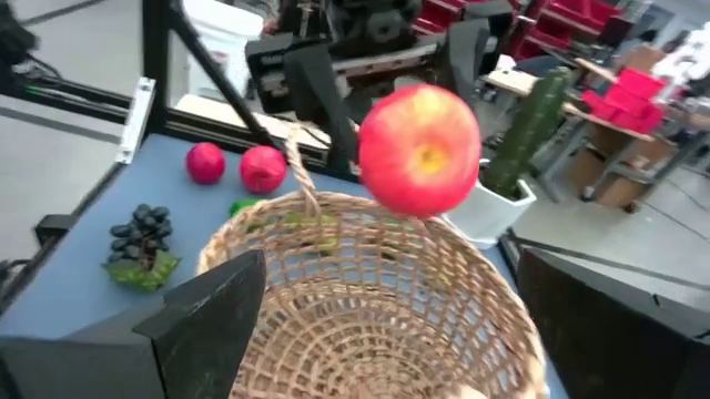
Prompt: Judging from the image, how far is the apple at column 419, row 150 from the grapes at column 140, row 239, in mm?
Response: around 405mm

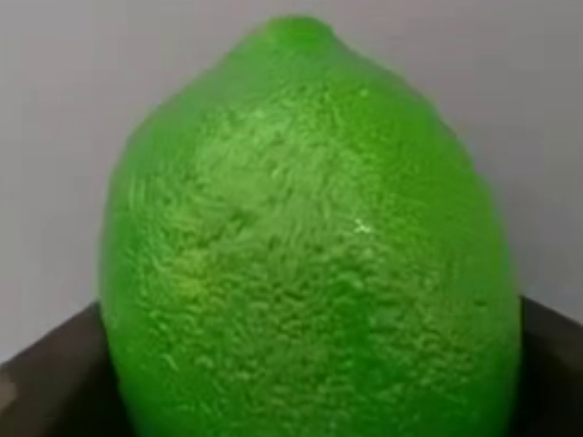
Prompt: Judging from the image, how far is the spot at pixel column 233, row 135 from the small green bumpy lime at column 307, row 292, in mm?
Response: around 19mm

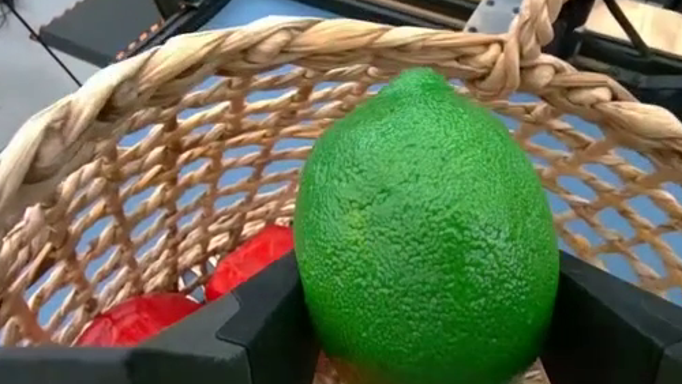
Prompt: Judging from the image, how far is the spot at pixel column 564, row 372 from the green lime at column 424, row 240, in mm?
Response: around 41mm

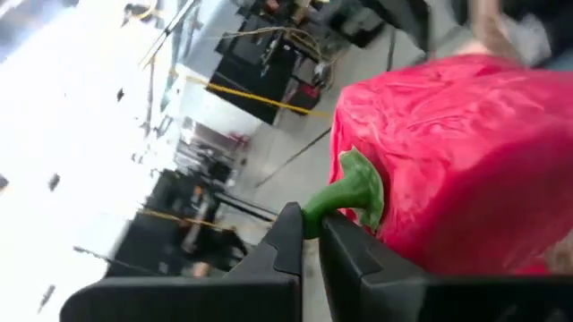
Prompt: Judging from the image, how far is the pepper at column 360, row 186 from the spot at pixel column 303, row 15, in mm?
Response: around 4443mm

